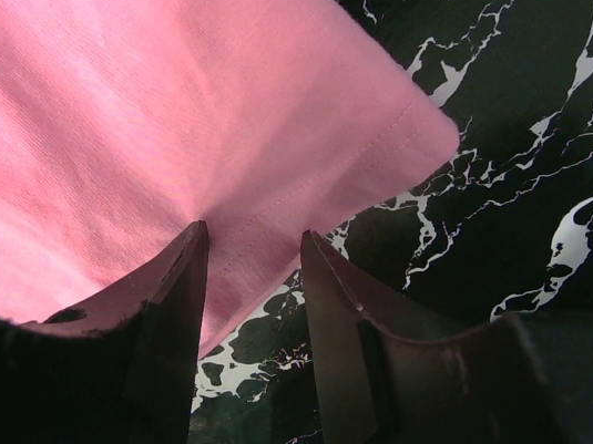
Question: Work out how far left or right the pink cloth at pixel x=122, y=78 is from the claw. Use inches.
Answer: 1.4 in to the left

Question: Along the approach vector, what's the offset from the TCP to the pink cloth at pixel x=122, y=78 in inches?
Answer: Approximately 0.9 in

